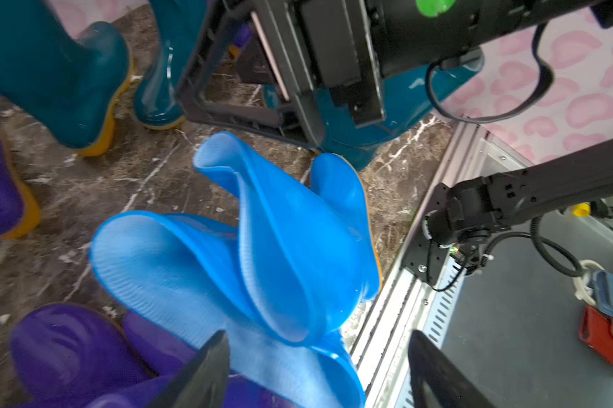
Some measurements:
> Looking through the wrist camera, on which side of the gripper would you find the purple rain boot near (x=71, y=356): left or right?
left
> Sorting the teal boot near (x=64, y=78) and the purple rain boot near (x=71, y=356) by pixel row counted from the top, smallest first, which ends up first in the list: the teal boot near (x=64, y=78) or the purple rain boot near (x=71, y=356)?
the teal boot
